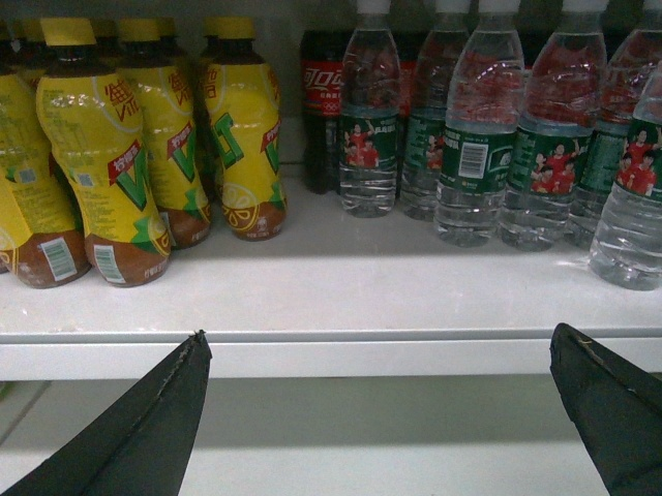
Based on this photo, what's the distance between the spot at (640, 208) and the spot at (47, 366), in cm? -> roughly 47.2 cm
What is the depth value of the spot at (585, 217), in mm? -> The camera is 400 mm from the spot at (585, 217).
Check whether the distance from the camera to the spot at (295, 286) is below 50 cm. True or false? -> true
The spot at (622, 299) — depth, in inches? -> It's about 13.6 in away.
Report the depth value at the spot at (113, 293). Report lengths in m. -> It's roughly 0.353 m from the lens.
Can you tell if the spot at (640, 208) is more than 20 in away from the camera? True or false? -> false
